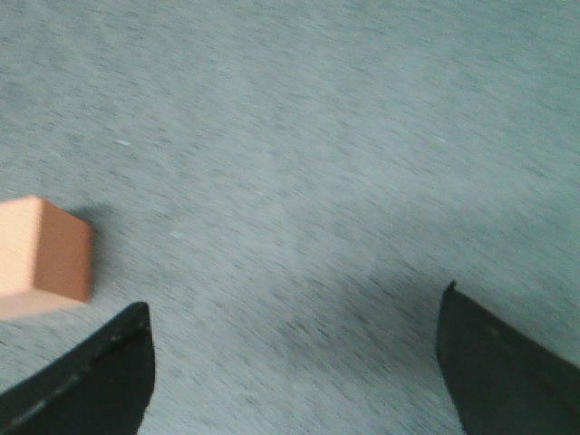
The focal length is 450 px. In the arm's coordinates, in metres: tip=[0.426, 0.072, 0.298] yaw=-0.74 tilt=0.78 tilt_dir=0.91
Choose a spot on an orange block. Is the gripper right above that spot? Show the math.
Orange block: at (45, 244)
Where the gripper would land: (321, 374)
Offset right in the image: about -0.164 m
Offset up in the image: about 0.077 m
Image right, in the arm's axes = (cos(yaw), sin(yaw)) = (cos(-0.74), sin(-0.74)) = (0.738, -0.674)
Image up, in the arm's axes = (-sin(yaw), cos(yaw)) = (0.674, 0.738)
Move = offset right * image right + offset up * image up = -0.164 * (0.738, -0.674) + 0.077 * (0.674, 0.738) = (-0.069, 0.167) m
Goal = tip + move = (0.426, 0.072) + (-0.069, 0.167) = (0.357, 0.239) m
Distance to move = sqrt((-0.069)^2 + 0.167^2) = 0.181 m
Lined up (within 0.02 m)? 0.181 >= 0.02, so no
